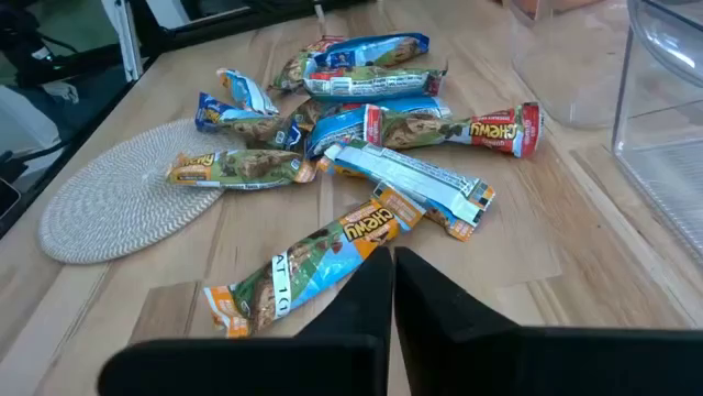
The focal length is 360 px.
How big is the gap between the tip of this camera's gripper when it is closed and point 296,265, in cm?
11.2

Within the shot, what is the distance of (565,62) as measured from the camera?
0.345 m

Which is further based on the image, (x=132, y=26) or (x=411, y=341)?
(x=132, y=26)

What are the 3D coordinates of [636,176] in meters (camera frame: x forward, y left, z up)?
(0.230, -0.181, 0.014)

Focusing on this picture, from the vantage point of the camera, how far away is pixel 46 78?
0.684 meters

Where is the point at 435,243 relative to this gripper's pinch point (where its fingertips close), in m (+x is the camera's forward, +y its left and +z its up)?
(0.118, -0.039, -0.010)

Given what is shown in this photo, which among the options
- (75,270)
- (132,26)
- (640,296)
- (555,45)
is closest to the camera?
(640,296)

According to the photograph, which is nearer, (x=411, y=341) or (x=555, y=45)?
(x=411, y=341)

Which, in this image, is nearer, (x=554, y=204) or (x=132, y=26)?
(x=554, y=204)

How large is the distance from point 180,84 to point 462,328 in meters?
0.569

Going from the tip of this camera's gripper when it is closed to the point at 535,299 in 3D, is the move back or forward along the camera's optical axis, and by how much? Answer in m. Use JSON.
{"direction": "forward", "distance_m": 0.080}

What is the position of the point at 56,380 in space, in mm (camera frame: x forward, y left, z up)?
(214, 182, -109)

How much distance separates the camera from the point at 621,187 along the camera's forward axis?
22.8 cm

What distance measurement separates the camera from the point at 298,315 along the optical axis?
0.696 feet

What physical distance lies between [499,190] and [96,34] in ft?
2.839

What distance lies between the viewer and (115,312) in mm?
241

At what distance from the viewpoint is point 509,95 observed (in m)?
0.326

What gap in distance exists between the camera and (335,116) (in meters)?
0.313

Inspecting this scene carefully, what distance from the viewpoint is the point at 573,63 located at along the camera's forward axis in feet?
1.120

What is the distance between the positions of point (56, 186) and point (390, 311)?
1.485 ft

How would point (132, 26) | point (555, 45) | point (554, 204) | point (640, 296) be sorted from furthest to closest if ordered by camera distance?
1. point (132, 26)
2. point (555, 45)
3. point (554, 204)
4. point (640, 296)

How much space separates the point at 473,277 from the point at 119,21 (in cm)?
66.7

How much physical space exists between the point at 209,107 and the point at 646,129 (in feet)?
1.229

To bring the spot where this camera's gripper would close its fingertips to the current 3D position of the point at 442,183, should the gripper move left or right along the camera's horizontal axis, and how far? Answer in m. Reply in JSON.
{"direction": "right", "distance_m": 0.045}

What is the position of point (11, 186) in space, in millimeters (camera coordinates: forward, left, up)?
(350, 342, 12)

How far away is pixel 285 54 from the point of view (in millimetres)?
516

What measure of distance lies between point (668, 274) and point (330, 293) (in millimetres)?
182
